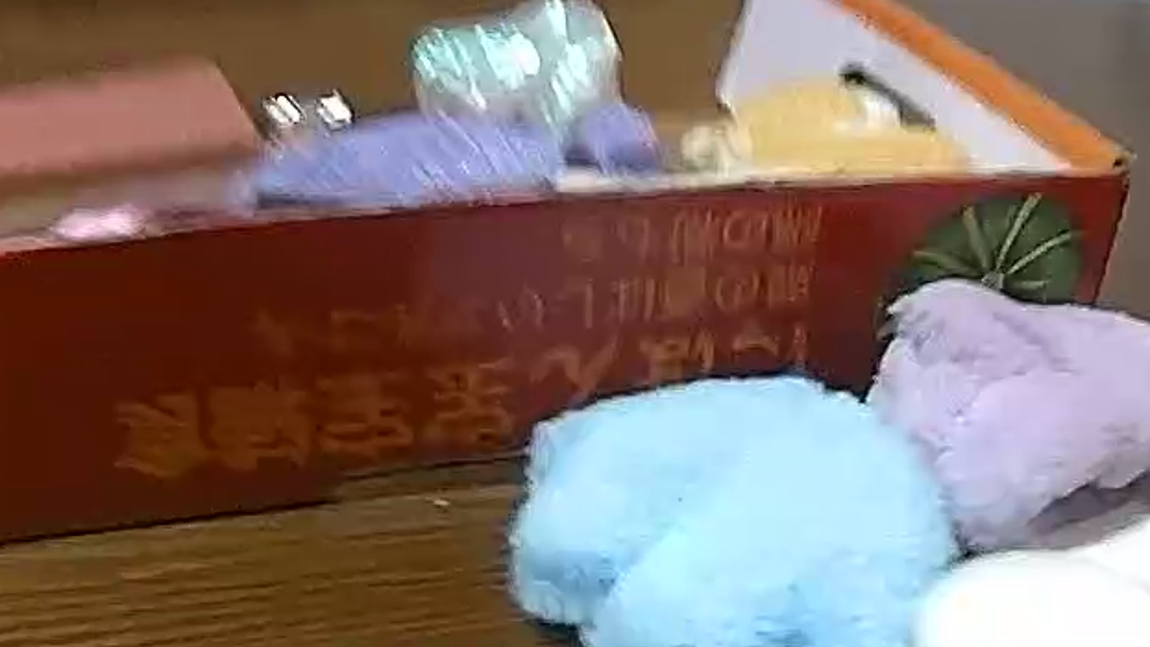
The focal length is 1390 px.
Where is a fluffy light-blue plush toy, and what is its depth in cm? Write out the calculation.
Pixel: (753, 529)
Edge pixels: (517, 516), (941, 574)
Size in the image = √((941 - 517)² + (574 - 516)²) = 428 px
Physical size ≈ 7.9 cm
Depth = focal length · physical size / size in the image = 1390 · 7.9 / 428 = 25.7 cm
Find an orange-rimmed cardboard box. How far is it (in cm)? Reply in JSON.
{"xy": [280, 355], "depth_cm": 26.7}
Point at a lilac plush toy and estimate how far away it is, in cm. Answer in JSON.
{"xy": [1039, 413], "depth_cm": 26.8}
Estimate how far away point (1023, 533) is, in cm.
26.6
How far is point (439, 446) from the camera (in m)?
0.295
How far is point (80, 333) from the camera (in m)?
0.249
